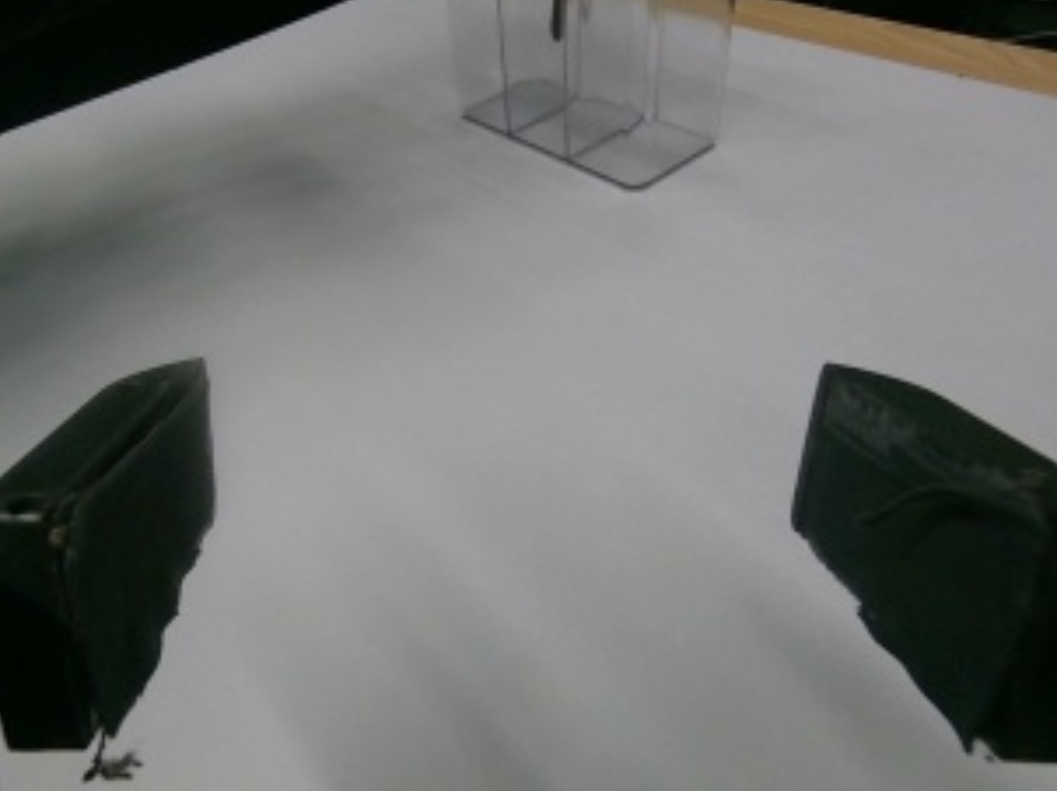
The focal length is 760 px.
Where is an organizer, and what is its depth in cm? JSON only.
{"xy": [600, 57], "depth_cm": 30.9}
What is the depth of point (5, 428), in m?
0.284
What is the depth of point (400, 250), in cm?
32.9
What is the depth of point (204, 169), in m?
0.411
